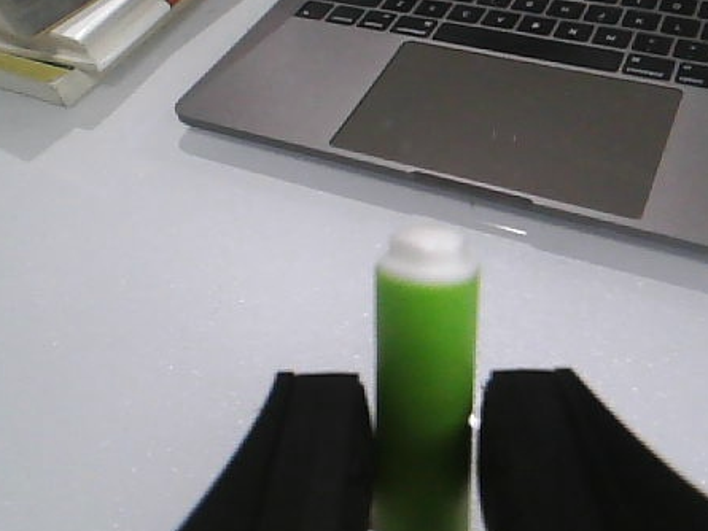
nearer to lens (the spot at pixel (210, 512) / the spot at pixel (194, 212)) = spot at pixel (210, 512)
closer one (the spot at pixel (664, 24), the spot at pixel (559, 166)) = spot at pixel (559, 166)
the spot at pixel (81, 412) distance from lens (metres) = 0.282
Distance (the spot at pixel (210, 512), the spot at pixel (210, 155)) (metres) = 0.291
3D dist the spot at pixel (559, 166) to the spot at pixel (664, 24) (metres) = 0.117
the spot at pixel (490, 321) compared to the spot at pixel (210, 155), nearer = spot at pixel (490, 321)
